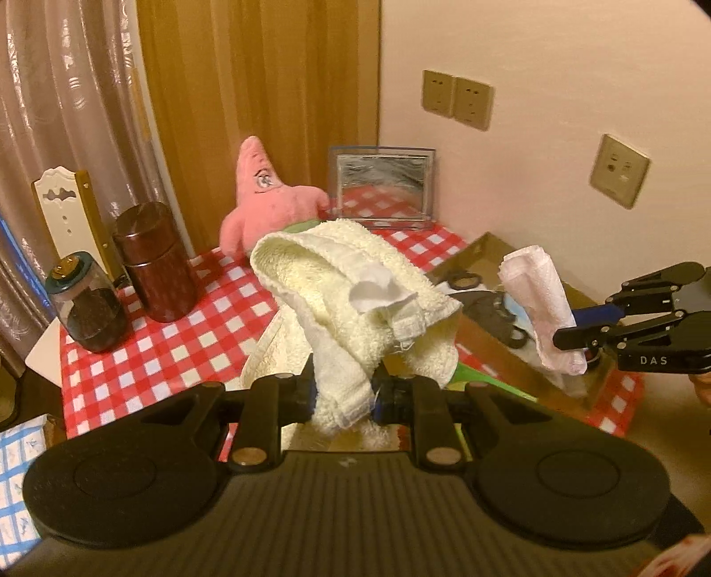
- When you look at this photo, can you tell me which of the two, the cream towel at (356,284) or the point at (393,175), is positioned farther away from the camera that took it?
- I think the point at (393,175).
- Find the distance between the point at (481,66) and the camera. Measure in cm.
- That's 45 centimeters.
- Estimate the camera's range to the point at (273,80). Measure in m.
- Estimated at 0.54 meters.
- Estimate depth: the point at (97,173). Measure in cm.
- I'd say 101 centimeters.
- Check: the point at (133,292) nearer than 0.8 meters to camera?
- yes
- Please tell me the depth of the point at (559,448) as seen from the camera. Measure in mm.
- Somewhere near 54 millimeters.
